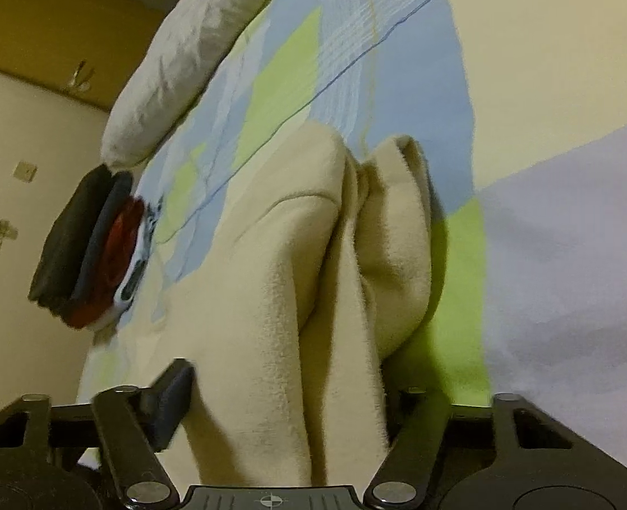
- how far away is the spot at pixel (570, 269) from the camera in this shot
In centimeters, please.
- The camera is 11.0 centimeters from the spot at pixel (570, 269).
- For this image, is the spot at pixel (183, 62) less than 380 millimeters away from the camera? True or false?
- False.
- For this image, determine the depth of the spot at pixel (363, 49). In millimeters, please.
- It's 297 millimeters away.
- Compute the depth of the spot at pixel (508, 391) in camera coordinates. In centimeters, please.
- The spot at pixel (508, 391) sits about 11.2 centimeters away.
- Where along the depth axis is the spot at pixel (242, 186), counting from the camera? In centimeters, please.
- It's about 40.9 centimeters away.
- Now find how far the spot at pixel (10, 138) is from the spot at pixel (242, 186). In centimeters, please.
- Around 180.5 centimeters, point to point.
